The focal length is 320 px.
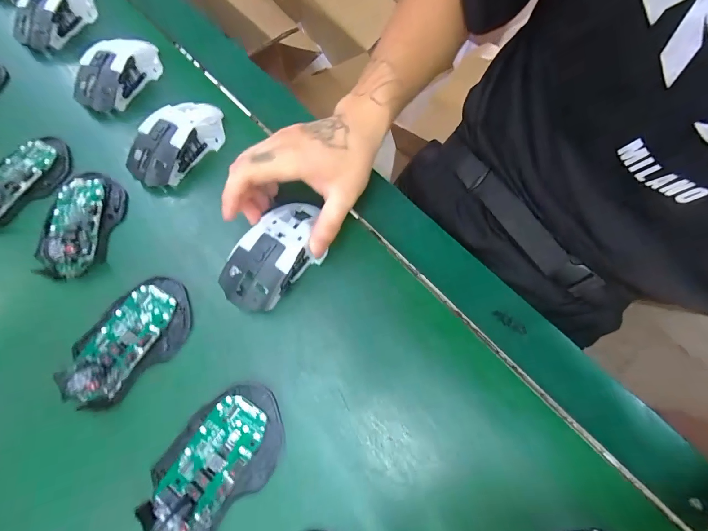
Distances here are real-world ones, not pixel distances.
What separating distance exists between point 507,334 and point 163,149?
0.364 metres

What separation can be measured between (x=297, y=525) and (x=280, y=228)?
8.87 inches

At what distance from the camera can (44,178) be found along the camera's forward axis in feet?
1.091

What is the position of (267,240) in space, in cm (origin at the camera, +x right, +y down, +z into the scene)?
(-7.3, -2.2, 27.4)

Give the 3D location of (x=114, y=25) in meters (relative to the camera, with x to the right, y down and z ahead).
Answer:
(-0.322, -0.323, 0.435)

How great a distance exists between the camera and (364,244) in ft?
1.036

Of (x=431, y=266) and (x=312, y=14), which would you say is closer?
(x=431, y=266)

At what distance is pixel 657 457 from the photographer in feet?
0.806

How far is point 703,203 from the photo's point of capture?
19.7cm

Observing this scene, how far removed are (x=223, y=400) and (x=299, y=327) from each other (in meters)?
0.082

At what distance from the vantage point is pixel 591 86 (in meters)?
0.203

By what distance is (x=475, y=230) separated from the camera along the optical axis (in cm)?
31.8

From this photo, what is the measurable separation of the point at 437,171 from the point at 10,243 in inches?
17.23

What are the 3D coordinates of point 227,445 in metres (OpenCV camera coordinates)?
(-0.095, 0.135, 0.243)

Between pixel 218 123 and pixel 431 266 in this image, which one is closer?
pixel 431 266

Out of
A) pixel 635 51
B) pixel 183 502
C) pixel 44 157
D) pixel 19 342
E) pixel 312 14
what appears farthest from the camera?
pixel 312 14

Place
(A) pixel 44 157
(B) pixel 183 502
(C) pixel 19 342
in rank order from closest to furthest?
(B) pixel 183 502
(C) pixel 19 342
(A) pixel 44 157

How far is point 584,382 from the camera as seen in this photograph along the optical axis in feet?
0.856

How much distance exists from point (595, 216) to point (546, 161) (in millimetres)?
55

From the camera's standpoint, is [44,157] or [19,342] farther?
[44,157]

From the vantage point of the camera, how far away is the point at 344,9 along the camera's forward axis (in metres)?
1.361

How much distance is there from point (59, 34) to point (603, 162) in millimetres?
609

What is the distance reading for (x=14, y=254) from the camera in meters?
0.314
